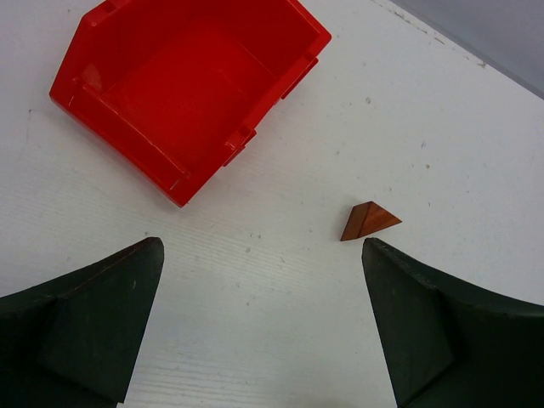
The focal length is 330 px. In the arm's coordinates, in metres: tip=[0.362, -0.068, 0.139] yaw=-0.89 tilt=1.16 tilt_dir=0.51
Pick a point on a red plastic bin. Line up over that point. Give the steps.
Red plastic bin: at (174, 80)
Going straight down, the gripper lands at: (202, 280)
Gap right in the image ≈ -0.038 m
Gap up in the image ≈ 0.170 m
Image right, in the arm's axes = (cos(yaw), sin(yaw)) = (cos(-0.89), sin(-0.89)) = (0.629, -0.777)
Image up, in the arm's axes = (-sin(yaw), cos(yaw)) = (0.777, 0.629)
Move = gap right × image right + gap up × image up = -0.038 × (0.629, -0.777) + 0.170 × (0.777, 0.629) = (0.108, 0.136) m
Target = tip + move = (0.362, -0.068) + (0.108, 0.136) = (0.470, 0.068) m
Length of the move = √(0.108² + 0.136²) = 0.174 m
Lined up to begin with (within 0.02 m)? 0.174 ≥ 0.02, so no
